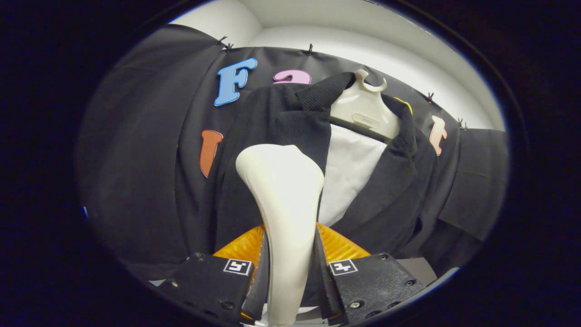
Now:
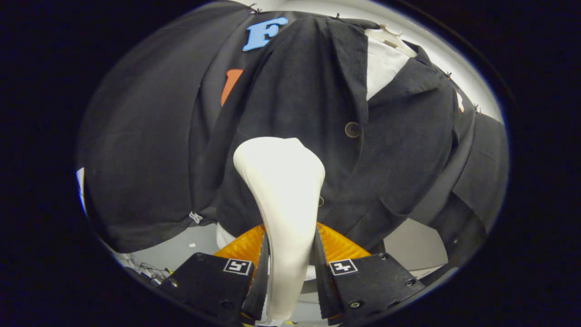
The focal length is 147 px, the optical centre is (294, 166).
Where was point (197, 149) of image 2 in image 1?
[185, 208]
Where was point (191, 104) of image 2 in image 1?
[173, 165]
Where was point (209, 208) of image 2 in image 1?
hidden
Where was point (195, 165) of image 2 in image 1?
[186, 222]
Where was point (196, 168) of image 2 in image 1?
[187, 224]
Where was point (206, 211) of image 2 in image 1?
hidden
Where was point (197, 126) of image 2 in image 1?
[182, 188]
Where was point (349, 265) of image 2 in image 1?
on the gripper
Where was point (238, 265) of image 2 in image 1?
on the gripper
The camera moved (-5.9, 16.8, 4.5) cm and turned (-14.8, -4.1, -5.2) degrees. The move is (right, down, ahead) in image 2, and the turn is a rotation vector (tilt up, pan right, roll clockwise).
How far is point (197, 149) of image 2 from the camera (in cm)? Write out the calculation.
In image 1: (185, 208)
Lens distortion: too large to triangulate
Depth ≈ 72.4 cm
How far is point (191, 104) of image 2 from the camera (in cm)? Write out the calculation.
In image 1: (173, 165)
Lens distortion: too large to triangulate
Depth ≈ 57.1 cm
